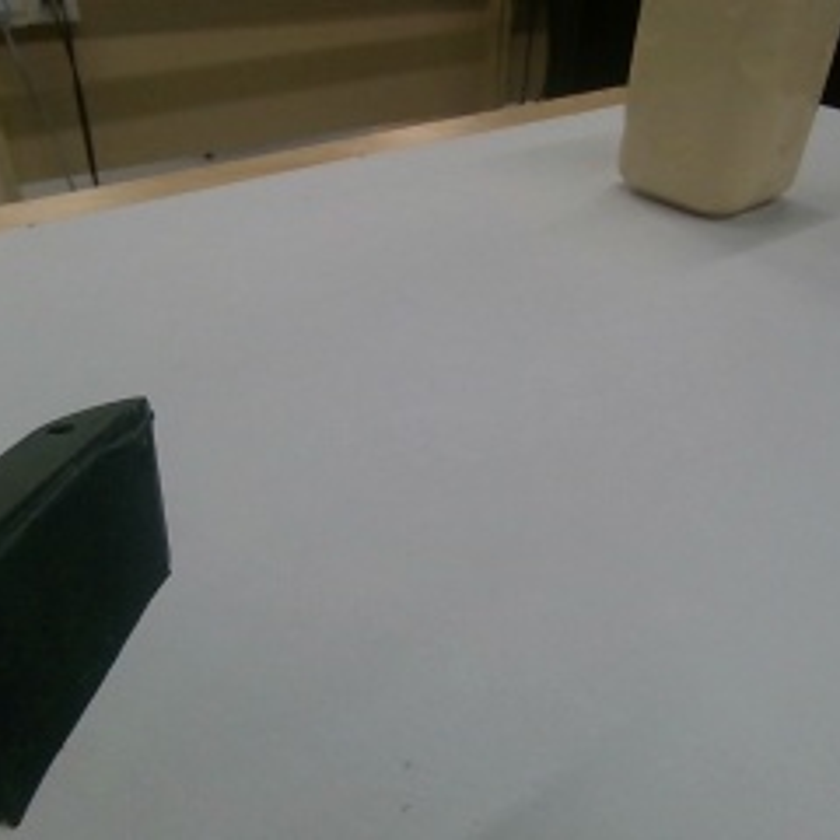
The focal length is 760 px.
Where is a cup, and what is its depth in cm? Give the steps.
Pixel: (726, 96)
Opposite edges: (627, 93), (815, 112)
Span in pixels = sqrt((815 - 627)^2 + (112 - 93)^2) = 189 px
Actual span ≈ 10.0 cm
Depth = focal length * actual span / span in pixels = 760 * 10.0 / 189 = 40.2 cm
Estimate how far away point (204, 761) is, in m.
0.161
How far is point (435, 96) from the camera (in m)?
1.864
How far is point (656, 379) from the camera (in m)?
0.286
